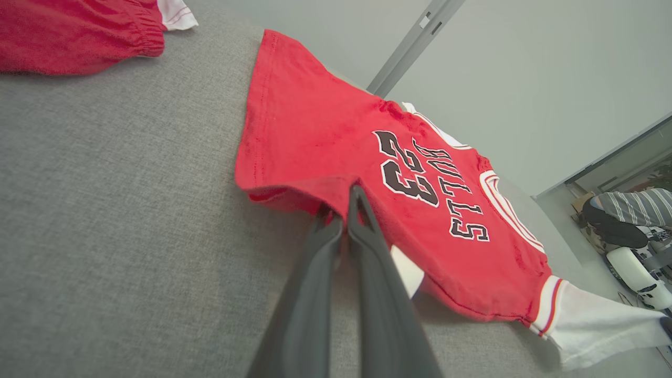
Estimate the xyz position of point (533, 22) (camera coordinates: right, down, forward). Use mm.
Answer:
(496, -399, 621)

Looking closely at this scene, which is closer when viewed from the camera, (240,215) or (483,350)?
(240,215)

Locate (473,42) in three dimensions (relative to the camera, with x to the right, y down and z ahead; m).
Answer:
(0.362, -0.365, 0.665)

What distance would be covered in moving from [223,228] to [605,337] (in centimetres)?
33.4

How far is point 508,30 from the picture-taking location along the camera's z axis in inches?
25.09

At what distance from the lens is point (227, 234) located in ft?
0.467

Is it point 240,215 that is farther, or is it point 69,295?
point 240,215

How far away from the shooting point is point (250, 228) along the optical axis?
0.497 feet

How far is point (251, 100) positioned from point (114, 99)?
91mm

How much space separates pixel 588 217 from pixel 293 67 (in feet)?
8.944

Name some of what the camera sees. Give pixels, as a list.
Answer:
- garment (315, 158)

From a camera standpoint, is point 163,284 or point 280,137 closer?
point 163,284

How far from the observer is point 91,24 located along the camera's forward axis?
0.140 m

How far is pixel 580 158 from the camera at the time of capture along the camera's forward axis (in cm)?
100.8

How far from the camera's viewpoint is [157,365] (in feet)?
0.327

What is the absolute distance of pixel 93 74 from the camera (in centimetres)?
15.1

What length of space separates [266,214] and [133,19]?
0.515 feet

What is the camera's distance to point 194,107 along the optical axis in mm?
180
